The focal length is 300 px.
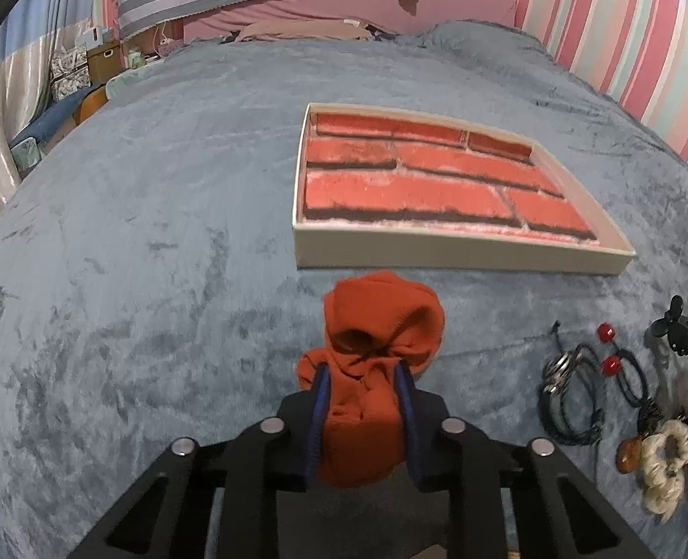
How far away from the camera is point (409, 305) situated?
4.26 inches

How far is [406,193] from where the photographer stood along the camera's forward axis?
255 millimetres

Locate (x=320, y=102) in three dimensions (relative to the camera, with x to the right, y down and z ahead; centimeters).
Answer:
(-4.1, -27.7, 41.0)

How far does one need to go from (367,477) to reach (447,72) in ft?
3.286

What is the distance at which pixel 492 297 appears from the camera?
18.7 centimetres

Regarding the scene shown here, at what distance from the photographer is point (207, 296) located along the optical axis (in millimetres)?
173

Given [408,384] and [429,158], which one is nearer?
[408,384]

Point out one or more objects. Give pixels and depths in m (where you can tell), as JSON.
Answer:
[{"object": "cream tray", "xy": [458, 254], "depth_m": 0.186}, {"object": "cream scrunchie", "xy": [663, 463]}, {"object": "orange scrunchie", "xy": [375, 361], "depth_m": 0.110}]

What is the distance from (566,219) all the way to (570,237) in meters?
0.038

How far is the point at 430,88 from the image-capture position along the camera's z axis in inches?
21.28

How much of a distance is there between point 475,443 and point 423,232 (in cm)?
12.7

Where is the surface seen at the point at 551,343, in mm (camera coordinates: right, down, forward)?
(141, 43, 166)

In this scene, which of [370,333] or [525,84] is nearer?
[370,333]

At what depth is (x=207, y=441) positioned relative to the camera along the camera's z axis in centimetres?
12.0

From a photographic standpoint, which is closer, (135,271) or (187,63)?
(135,271)

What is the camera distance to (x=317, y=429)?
0.079m

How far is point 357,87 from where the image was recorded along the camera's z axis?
477 mm

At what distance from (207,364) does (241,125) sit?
1.049 feet
